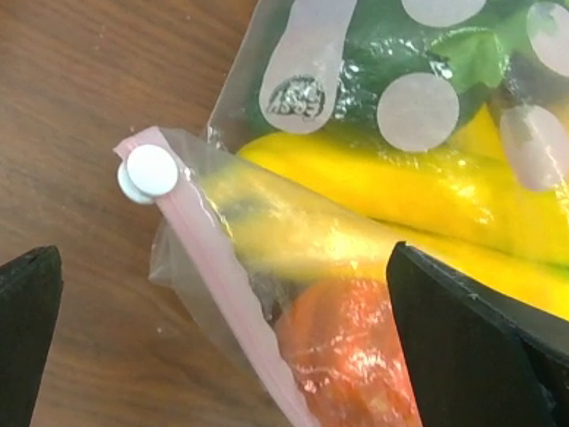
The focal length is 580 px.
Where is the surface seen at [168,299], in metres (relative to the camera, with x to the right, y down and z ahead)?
(-0.054, 0.039, 0.264)

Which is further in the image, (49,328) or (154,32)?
(154,32)

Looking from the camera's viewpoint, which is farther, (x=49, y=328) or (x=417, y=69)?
(x=417, y=69)

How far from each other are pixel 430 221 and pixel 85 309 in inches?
6.04

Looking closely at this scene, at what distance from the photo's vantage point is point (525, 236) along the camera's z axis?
196 mm

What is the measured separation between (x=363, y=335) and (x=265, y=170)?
0.065m

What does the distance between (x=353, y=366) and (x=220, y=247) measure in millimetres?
63

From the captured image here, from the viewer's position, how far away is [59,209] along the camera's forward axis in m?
0.254

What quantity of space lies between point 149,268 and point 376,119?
12.8 cm

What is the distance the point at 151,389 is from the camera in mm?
259

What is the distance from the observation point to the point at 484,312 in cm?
10.1

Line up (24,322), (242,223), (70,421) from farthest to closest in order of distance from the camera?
(70,421) > (242,223) > (24,322)

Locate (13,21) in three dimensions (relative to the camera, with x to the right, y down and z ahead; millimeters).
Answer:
(-126, -90, 253)

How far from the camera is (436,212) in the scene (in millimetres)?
205

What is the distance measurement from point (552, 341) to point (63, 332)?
0.216 metres

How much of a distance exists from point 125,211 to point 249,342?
0.106 metres

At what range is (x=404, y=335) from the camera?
0.142 meters

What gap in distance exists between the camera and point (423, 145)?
0.638ft

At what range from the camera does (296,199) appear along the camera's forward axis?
198 mm

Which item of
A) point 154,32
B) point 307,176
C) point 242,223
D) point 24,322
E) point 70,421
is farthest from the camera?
point 154,32

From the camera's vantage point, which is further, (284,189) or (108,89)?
(108,89)

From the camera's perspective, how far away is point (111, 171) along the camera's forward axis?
26.1cm

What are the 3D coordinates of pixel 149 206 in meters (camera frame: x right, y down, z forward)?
(-0.063, -0.003, 0.264)
